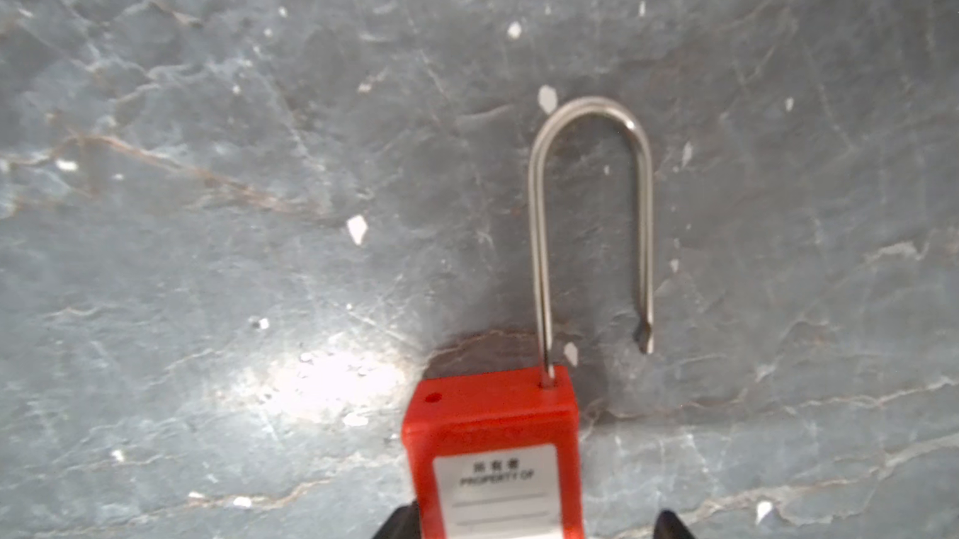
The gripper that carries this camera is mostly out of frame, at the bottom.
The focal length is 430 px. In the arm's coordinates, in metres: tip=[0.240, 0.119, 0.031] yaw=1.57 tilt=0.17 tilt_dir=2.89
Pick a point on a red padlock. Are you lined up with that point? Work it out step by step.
Red padlock: pixel (489, 426)
Going straight down, the gripper lands at: (531, 528)
Gap right in the picture ~ -0.008 m
Gap up in the picture ~ 0.023 m
Picture right, in the arm's axes = (cos(yaw), sin(yaw)) = (cos(1.57), sin(1.57)) = (0.001, 1.000)
Picture up, in the arm's axes = (-sin(yaw), cos(yaw)) = (-1.000, 0.001)
Move = gap right * picture right + gap up * picture up = -0.008 * (0.001, 1.000) + 0.023 * (-1.000, 0.001) = (-0.023, -0.008) m
New position = tip + move = (0.240, 0.119) + (-0.023, -0.008) = (0.217, 0.111) m
Length of the move = sqrt((-0.023)**2 + (-0.008)**2) = 0.024 m
Lined up (within 0.02 m)? 0.024 >= 0.02, so no
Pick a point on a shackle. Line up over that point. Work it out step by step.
Shackle: pixel (585, 106)
Going straight down, the gripper lands at: (531, 528)
Gap right in the picture ~ 0.014 m
Gap up in the picture ~ 0.084 m
Picture right, in the arm's axes = (cos(yaw), sin(yaw)) = (cos(1.57), sin(1.57)) = (0.001, 1.000)
Picture up, in the arm's axes = (-sin(yaw), cos(yaw)) = (-1.000, 0.001)
Move = gap right * picture right + gap up * picture up = 0.014 * (0.001, 1.000) + 0.084 * (-1.000, 0.001) = (-0.084, 0.014) m
New position = tip + move = (0.240, 0.119) + (-0.084, 0.014) = (0.156, 0.133) m
Length of the move = sqrt((-0.084)**2 + 0.014**2) = 0.085 m
Already lined up (within 0.02 m)? 0.085 >= 0.02, so no
